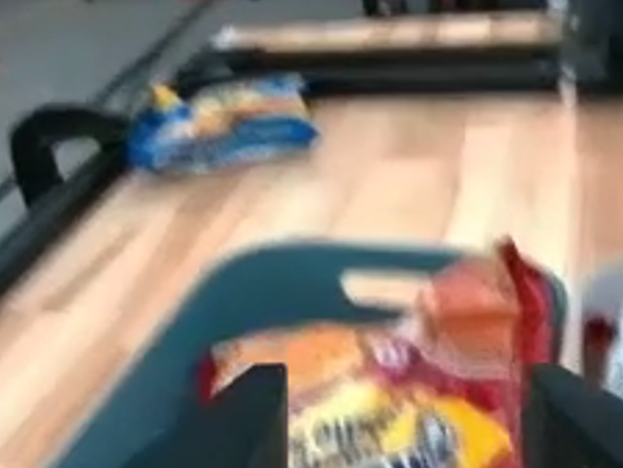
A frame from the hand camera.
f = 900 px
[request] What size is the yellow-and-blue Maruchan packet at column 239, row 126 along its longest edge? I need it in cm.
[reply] 12.9
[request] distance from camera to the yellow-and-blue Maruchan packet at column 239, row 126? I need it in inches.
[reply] 24.4
